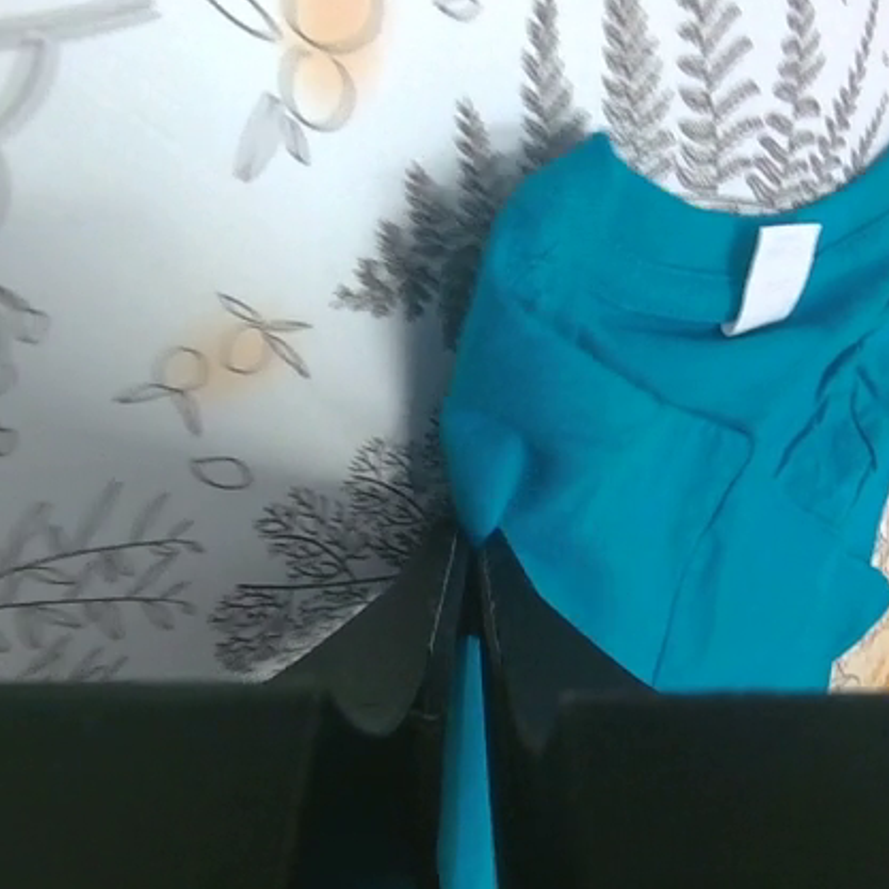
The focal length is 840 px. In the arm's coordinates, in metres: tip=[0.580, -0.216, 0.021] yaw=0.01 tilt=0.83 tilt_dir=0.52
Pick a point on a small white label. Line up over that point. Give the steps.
Small white label: pixel (781, 265)
Spot straight below the gripper: (449, 529)
Offset right in the picture ≈ 0.092 m
Offset up in the picture ≈ 0.031 m
Picture right, in the arm's axes = (cos(yaw), sin(yaw)) = (cos(0.01), sin(0.01)) = (1.000, 0.010)
Picture up, in the arm's axes = (-sin(yaw), cos(yaw)) = (-0.010, 1.000)
Move = offset right × picture right + offset up × picture up = 0.092 × (1.000, 0.010) + 0.031 × (-0.010, 1.000) = (0.092, 0.032) m
New position = tip + move = (0.580, -0.216) + (0.092, 0.032) = (0.672, -0.184) m
Distance to move = √(0.092² + 0.032²) = 0.097 m
Lined up to begin with (within 0.02 m)? 0.097 ≥ 0.02, so no
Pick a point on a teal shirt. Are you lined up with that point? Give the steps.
Teal shirt: pixel (597, 354)
Spot straight below the gripper: (449, 529)
Offset right in the picture ≈ 0.033 m
Offset up in the picture ≈ 0.026 m
Picture right, in the arm's axes = (cos(yaw), sin(yaw)) = (cos(0.01), sin(0.01)) = (1.000, 0.010)
Picture up, in the arm's axes = (-sin(yaw), cos(yaw)) = (-0.010, 1.000)
Move = offset right × picture right + offset up × picture up = 0.033 × (1.000, 0.010) + 0.026 × (-0.010, 1.000) = (0.033, 0.026) m
New position = tip + move = (0.580, -0.216) + (0.033, 0.026) = (0.613, -0.190) m
Distance to move = √(0.033² + 0.026²) = 0.042 m
Lined up (within 0.02 m)? 0.042 ≥ 0.02, so no
